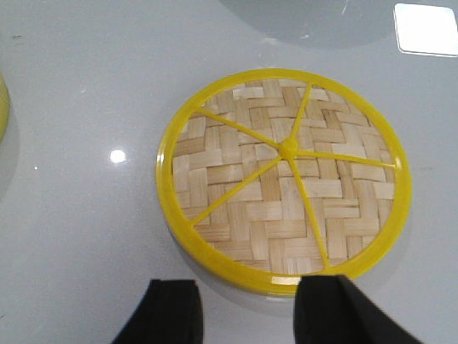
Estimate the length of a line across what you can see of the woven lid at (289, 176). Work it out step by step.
Physical size ≈ 21.9 cm
Edges: (164, 211), (400, 147)
Size in pixels = sqrt((400 - 164)^2 + (211 - 147)^2) = 245 px
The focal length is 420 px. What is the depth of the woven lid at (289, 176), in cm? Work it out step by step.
Depth = focal length * physical size / size in pixels = 420 * 21.9 / 245 = 37.5 cm
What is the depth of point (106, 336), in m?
0.316
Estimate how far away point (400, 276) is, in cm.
35.2
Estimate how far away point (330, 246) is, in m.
0.332
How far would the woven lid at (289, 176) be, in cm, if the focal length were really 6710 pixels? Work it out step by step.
Depth = focal length * physical size / size in pixels = 6710 * 21.9 / 245 = 599.8 cm
